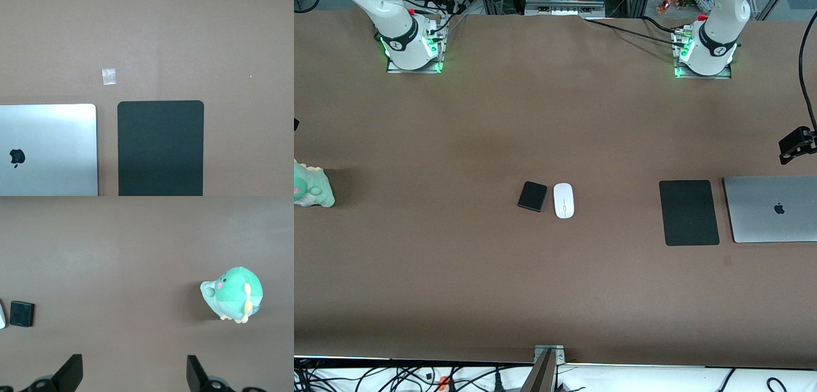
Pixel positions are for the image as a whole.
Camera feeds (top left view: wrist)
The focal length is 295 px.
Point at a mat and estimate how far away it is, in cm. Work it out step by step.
Location: (161, 153)
Edge pixels: (118, 153), (203, 153)
Apparent span = 203 - 118 = 85 px
Physical span: about 16.3 cm
Depth = focal length * physical span / apparent span = 295 * 16.3 / 85 = 56.6 cm
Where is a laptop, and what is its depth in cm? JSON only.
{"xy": [19, 158], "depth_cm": 56.7}
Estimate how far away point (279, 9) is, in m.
0.534
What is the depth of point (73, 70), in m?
0.559
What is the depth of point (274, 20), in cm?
53.7
